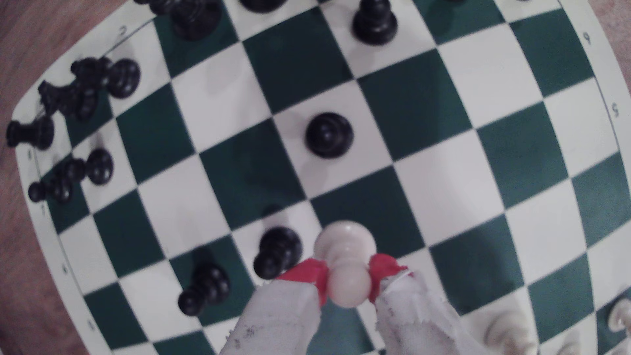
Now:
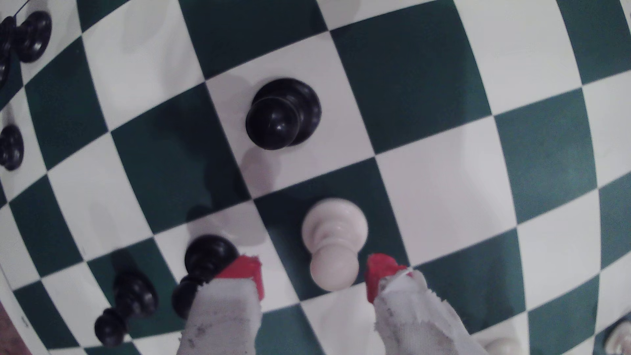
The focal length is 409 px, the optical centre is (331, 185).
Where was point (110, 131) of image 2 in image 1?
[199, 153]
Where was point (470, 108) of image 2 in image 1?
[456, 125]
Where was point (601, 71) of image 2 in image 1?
[559, 86]
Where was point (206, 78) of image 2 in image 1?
[273, 114]
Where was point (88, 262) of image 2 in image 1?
[169, 260]
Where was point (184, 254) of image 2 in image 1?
[258, 243]
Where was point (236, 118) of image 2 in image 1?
[295, 142]
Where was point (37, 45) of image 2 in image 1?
[129, 86]
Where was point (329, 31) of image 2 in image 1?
[356, 79]
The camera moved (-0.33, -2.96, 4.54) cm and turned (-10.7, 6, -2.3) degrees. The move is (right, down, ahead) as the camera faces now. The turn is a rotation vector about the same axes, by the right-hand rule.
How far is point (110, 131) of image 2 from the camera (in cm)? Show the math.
In image 1: (199, 153)
Lens distortion: too large to triangulate
Estimated depth ≈ 11.0 cm
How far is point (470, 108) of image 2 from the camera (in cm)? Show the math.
In image 1: (456, 125)
Lens distortion: too large to triangulate
Estimated depth ≈ 10.8 cm
